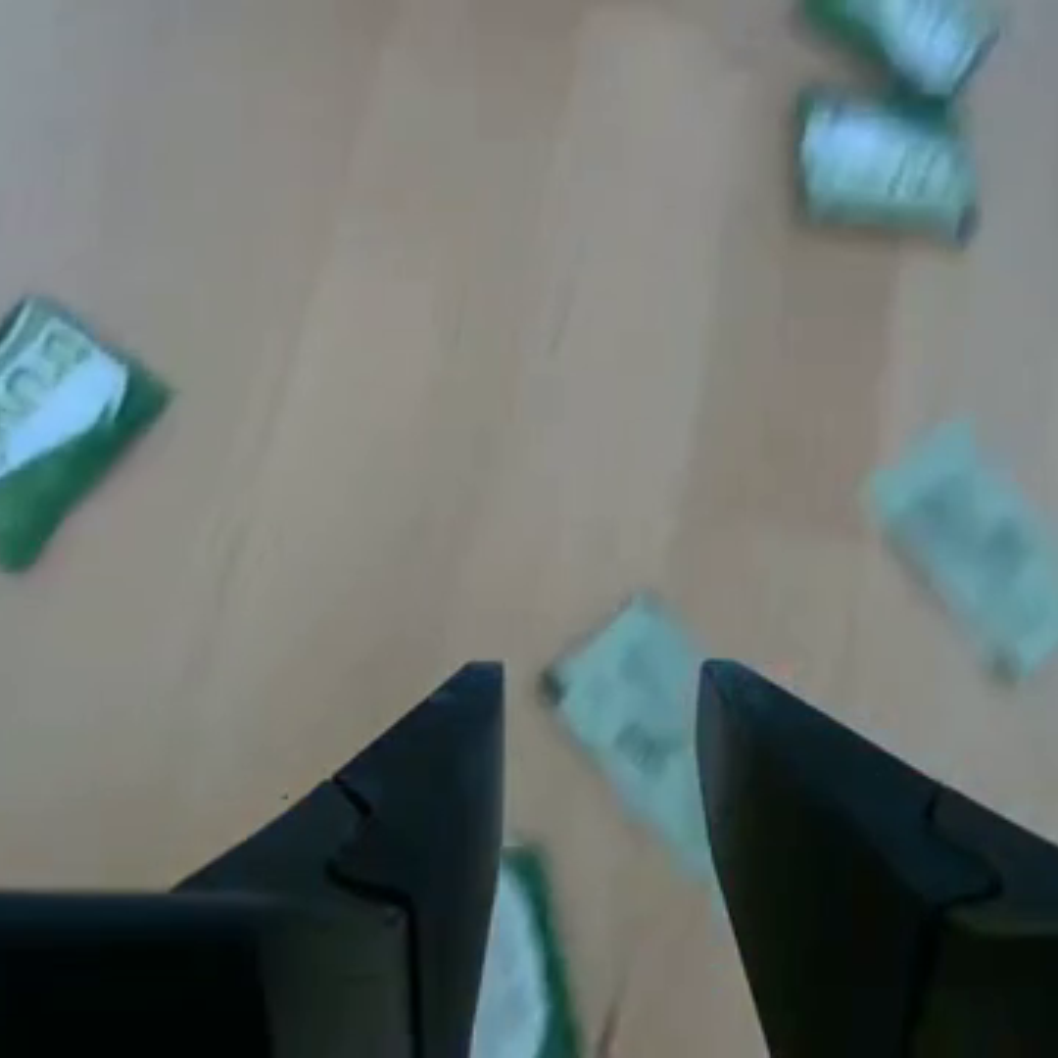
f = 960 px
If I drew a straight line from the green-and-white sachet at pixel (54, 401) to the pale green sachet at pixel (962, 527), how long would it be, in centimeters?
22 centimeters
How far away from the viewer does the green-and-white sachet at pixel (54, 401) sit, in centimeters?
21 centimeters
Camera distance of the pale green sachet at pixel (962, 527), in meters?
0.24 meters
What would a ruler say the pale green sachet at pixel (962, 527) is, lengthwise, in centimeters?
6 centimeters
